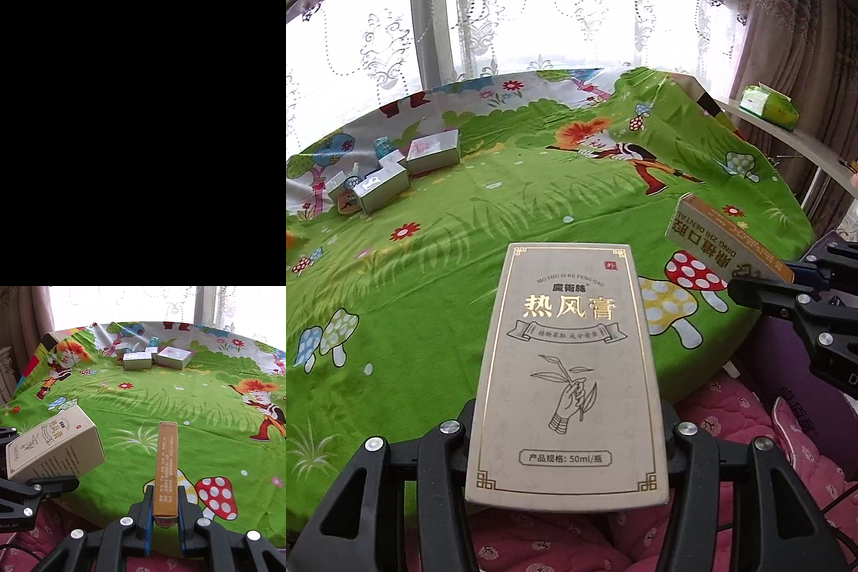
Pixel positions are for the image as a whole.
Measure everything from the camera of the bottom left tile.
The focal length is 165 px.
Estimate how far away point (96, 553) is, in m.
0.063
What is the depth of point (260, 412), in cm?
31.4
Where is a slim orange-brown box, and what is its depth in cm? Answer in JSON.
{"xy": [166, 468], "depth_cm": 10.9}
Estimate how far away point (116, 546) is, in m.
0.060
